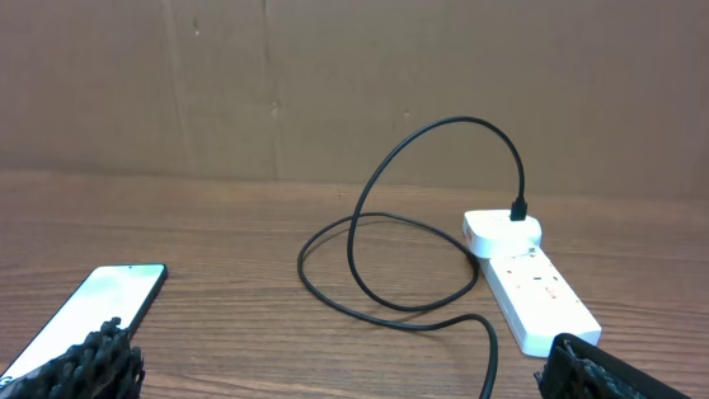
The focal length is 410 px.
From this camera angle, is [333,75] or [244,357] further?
[333,75]

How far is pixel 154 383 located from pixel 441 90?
46.8cm

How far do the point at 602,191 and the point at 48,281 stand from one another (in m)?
0.700

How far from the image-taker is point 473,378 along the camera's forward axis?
12.06 inches

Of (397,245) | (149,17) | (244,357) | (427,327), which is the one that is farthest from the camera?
(149,17)

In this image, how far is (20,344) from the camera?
332 millimetres

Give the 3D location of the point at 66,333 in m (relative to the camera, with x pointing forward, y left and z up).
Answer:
(0.333, 0.238, -0.111)

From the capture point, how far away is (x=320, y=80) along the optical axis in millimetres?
573

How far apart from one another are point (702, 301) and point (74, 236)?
0.671 metres

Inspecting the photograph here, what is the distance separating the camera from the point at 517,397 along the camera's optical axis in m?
0.292

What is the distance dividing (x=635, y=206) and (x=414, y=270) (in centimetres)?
35.4

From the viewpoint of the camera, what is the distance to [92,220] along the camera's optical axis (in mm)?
525

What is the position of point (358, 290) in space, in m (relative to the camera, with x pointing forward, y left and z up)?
(0.398, -0.004, -0.088)

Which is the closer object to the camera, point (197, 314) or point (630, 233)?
point (197, 314)

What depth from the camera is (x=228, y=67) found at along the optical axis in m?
0.578

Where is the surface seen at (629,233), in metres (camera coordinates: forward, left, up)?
(0.500, -0.333, -0.041)

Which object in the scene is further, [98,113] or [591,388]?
[98,113]

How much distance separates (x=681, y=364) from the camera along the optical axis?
0.320 m

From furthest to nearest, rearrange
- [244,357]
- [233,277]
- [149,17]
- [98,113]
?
[98,113] → [149,17] → [233,277] → [244,357]

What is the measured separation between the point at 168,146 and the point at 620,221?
651 millimetres

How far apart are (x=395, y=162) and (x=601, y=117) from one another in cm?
28.1

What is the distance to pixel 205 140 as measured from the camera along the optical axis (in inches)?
24.79

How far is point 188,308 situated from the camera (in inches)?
14.74
